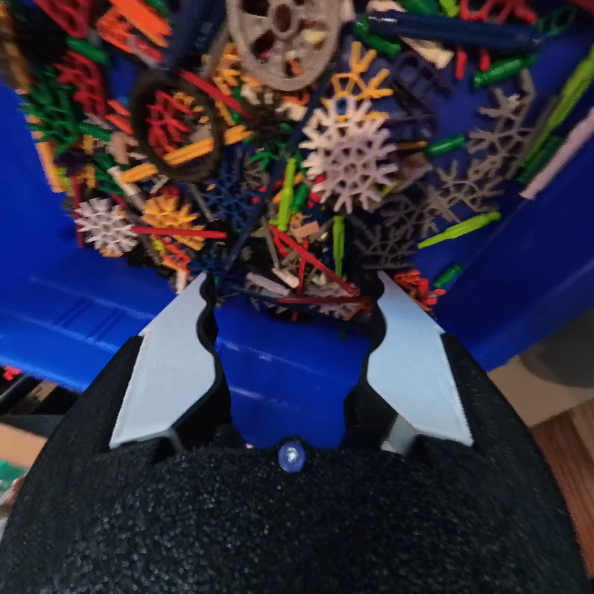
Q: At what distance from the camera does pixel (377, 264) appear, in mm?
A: 145 mm.
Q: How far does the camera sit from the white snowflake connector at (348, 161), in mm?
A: 109 mm.
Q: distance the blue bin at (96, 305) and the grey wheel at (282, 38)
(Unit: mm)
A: 179 mm.
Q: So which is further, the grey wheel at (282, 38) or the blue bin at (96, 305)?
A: The blue bin.
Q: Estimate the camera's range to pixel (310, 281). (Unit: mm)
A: 161 mm.
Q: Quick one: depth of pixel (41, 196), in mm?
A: 158 mm.
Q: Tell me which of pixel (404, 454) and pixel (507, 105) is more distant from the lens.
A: Pixel (507, 105).
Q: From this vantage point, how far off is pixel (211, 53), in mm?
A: 97 mm.
